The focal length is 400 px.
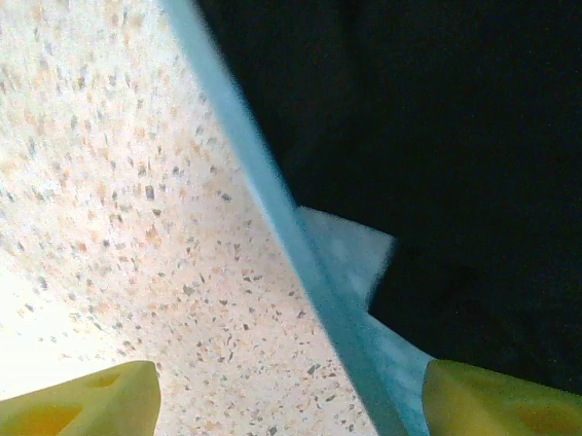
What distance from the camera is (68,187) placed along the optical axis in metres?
0.14

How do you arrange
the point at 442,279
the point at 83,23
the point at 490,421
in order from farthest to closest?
the point at 442,279 > the point at 83,23 > the point at 490,421

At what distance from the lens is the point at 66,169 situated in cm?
14.3

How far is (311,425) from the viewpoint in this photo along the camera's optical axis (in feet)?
0.56

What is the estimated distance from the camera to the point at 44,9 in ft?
0.45

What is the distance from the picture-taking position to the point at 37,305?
0.15m

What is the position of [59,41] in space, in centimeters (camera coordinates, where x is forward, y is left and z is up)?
(13.8, 8.0, 6.1)

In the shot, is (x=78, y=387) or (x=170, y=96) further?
(x=170, y=96)

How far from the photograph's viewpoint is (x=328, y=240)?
0.16 metres

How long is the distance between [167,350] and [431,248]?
0.376 feet

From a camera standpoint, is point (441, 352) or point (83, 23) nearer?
point (83, 23)

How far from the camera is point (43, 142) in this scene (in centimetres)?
14.1

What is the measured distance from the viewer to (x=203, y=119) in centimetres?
15.0

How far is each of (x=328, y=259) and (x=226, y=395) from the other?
70 mm

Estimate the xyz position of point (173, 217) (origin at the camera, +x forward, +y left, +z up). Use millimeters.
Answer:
(152, 45, 0)

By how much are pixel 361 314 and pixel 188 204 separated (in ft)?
0.28

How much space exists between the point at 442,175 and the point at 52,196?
0.481 ft
